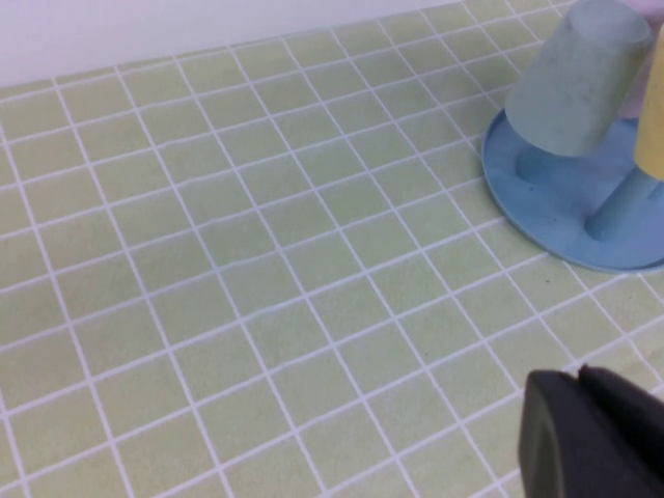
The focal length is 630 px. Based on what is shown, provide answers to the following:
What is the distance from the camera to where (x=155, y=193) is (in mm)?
461

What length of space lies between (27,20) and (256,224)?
0.221 m

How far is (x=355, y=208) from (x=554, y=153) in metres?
0.148

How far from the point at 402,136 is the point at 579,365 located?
0.748 feet

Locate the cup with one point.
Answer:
(653,115)

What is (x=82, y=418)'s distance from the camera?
366 millimetres

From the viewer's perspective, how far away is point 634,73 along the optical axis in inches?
16.29

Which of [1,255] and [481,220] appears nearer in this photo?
[1,255]

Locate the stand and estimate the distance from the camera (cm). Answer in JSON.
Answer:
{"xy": [550, 202], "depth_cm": 50.7}

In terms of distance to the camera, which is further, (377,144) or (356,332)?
(377,144)

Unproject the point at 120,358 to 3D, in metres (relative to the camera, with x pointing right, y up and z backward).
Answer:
(-0.131, -0.063, -0.389)

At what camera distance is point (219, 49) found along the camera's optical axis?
0.554m

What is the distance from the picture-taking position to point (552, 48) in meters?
0.417

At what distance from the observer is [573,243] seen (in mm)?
487

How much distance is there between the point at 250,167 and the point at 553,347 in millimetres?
257

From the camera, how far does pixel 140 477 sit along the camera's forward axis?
1.157ft

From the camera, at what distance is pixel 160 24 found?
1.680 feet

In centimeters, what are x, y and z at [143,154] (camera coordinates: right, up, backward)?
(-14.4, 7.7, -47.9)

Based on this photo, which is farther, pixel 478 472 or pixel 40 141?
pixel 40 141
